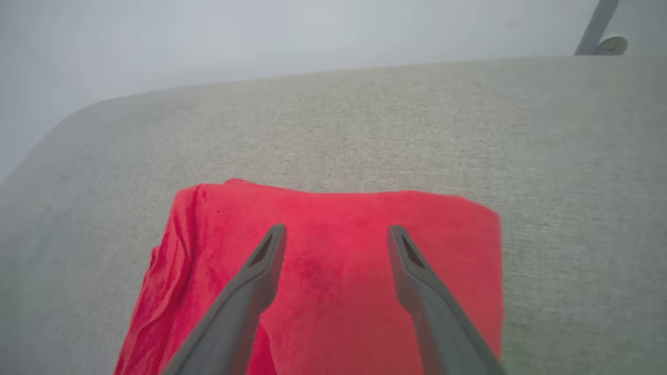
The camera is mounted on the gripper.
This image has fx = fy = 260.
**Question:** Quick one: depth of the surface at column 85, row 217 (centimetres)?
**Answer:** Estimated at 27.5 centimetres.

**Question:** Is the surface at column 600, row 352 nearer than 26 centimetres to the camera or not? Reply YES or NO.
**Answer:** YES

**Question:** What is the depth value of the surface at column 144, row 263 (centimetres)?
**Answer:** The depth is 21.9 centimetres.

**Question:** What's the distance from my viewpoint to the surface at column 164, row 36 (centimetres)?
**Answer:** Looks like 52.2 centimetres.

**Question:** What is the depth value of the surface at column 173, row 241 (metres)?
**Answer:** It's 0.182 metres away.

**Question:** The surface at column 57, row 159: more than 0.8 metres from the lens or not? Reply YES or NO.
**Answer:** NO

